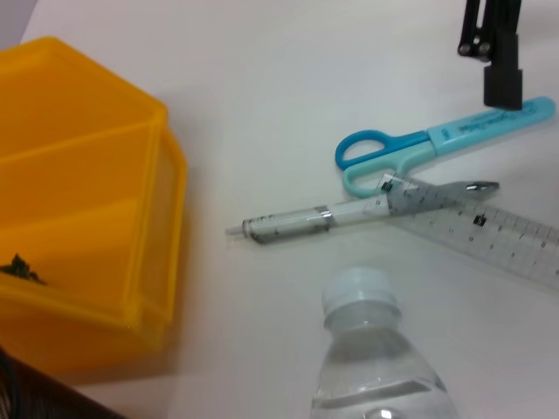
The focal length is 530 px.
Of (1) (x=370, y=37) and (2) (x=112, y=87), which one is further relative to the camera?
(1) (x=370, y=37)

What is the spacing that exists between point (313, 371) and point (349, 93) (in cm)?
18.9

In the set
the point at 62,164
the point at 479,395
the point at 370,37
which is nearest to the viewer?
the point at 479,395

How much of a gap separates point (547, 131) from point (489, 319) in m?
0.117

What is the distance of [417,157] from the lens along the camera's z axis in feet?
0.995

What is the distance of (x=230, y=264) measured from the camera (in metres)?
0.307

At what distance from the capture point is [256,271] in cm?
29.9

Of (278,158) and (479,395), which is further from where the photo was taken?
(278,158)

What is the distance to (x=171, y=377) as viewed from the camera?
0.910ft

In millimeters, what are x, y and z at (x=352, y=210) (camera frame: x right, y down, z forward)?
(44, 0, 293)

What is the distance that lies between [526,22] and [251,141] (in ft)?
0.636

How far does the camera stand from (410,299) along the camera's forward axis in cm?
26.2

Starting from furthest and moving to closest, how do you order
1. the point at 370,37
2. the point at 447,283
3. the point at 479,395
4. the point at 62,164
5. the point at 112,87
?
1. the point at 370,37
2. the point at 62,164
3. the point at 112,87
4. the point at 447,283
5. the point at 479,395

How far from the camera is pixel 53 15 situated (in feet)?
1.830

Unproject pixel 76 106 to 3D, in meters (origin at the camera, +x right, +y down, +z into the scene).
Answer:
(-0.109, -0.059, 0.298)

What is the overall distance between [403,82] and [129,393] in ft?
0.820

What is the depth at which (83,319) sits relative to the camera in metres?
0.216

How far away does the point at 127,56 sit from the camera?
46.9cm

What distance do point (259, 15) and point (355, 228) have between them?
0.235 meters

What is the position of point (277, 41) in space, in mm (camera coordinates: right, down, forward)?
(3, -133, 416)

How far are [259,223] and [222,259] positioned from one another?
3.1 centimetres

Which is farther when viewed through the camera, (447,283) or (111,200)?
(111,200)

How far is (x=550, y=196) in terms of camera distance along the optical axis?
0.272m
